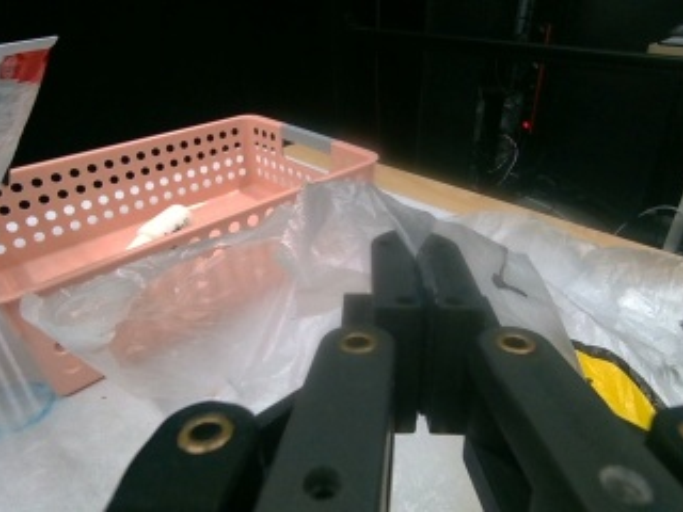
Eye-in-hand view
(1) For pixel (361, 329) and pixel (82, 131), which is farther from the camera?
a) pixel (82, 131) b) pixel (361, 329)
Solution: a) pixel (82, 131)
(2) What's the distance to pixel (227, 107) from the camera position?
a) 1390 mm b) 654 mm
Solution: a) 1390 mm
(3) Pick the nearer of pixel (671, 39) and pixel (13, 242).
a) pixel (13, 242) b) pixel (671, 39)
Solution: a) pixel (13, 242)
